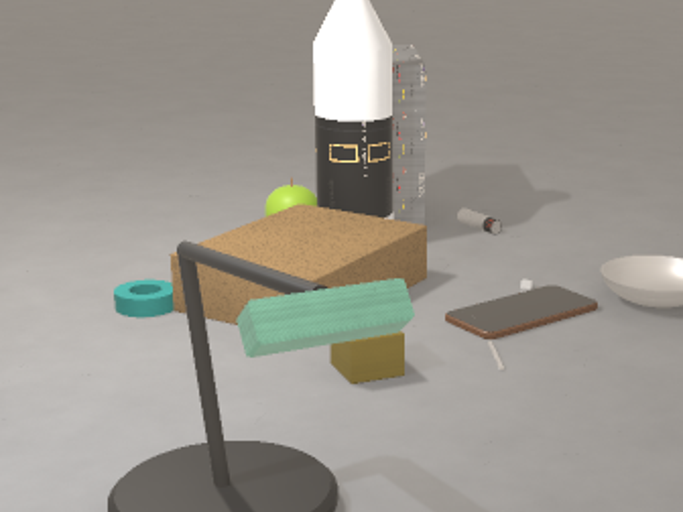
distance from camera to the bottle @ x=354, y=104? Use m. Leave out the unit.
1.48

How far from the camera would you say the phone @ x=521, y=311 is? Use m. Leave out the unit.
1.32

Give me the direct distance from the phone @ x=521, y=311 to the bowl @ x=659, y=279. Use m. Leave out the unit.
0.19

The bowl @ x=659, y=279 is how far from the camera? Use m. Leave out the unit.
1.41

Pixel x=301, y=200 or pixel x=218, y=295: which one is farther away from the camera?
pixel x=301, y=200

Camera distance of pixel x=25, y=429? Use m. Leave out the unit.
1.10

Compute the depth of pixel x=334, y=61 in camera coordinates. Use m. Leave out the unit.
1.47

